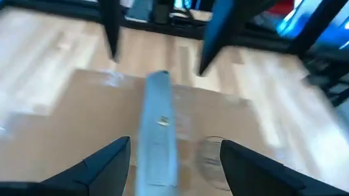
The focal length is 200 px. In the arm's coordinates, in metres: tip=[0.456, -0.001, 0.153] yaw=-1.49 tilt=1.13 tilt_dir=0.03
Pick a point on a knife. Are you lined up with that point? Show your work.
Knife: at (156, 137)
Spot straight below the gripper: (165, 182)
Error right in the image ~ -0.007 m
Error up in the image ~ 0.034 m
Image right, in the arm's axes = (cos(yaw), sin(yaw)) = (cos(-1.49), sin(-1.49)) = (0.081, -0.997)
Image up, in the arm's axes = (-sin(yaw), cos(yaw)) = (0.997, 0.081)
Move = error right * image right + error up * image up = -0.007 * (0.081, -0.997) + 0.034 * (0.997, 0.081) = (0.033, 0.010) m
Goal = tip + move = (0.456, -0.001) + (0.033, 0.010) = (0.489, 0.009) m
Length of the move = sqrt(0.033**2 + 0.010**2) = 0.034 m
Lined up (within 0.02 m)? 0.034 >= 0.02, so no
